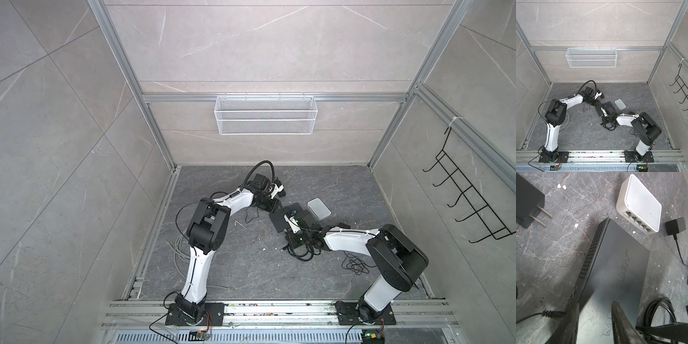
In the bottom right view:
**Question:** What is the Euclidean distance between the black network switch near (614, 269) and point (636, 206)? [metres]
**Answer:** The vector from the black network switch near (614, 269) to point (636, 206) has a length of 0.118 m.

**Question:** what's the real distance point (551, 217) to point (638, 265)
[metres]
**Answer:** The 3D distance between point (551, 217) and point (638, 265) comes to 0.146 m.

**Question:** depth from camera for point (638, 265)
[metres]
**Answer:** The distance from the camera to point (638, 265) is 0.164 m.

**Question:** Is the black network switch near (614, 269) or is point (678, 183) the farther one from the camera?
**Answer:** Measured from the camera, the farther of the black network switch near (614, 269) and point (678, 183) is point (678, 183).

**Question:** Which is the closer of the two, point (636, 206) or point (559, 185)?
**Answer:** From the camera's viewpoint, the closer of point (636, 206) and point (559, 185) is point (559, 185).

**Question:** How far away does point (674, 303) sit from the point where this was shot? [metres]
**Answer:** Measured from the camera, point (674, 303) is 0.268 m away.

